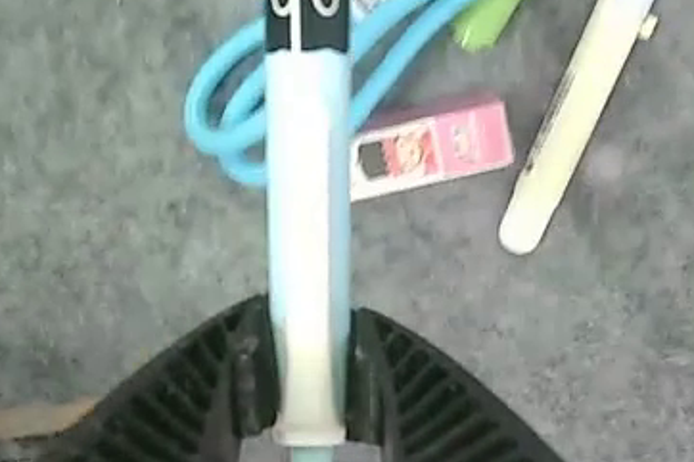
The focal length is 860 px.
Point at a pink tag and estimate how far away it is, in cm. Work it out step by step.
Location: (432, 140)
Edge pixels: (418, 109), (435, 182)
Span in pixels = √((435 − 418)² + (182 − 109)²) = 75 px
Actual span ≈ 1.8 cm
Depth = focal length × actual span / span in pixels = 860 × 1.8 / 75 = 20.6 cm
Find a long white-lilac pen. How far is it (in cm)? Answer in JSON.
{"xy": [624, 22], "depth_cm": 20.6}
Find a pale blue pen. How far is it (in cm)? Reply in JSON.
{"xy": [307, 117], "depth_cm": 11.8}
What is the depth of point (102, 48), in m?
0.213
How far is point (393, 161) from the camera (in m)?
0.209
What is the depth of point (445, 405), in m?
0.111
